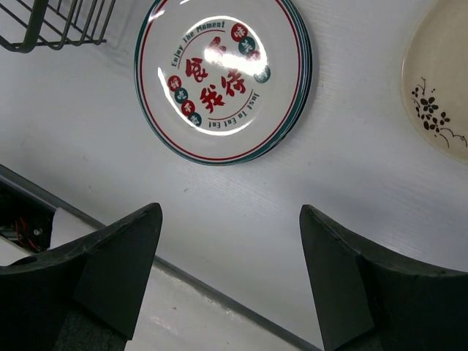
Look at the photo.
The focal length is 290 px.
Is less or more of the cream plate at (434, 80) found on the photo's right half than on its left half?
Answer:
more
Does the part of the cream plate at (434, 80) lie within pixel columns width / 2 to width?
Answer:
yes
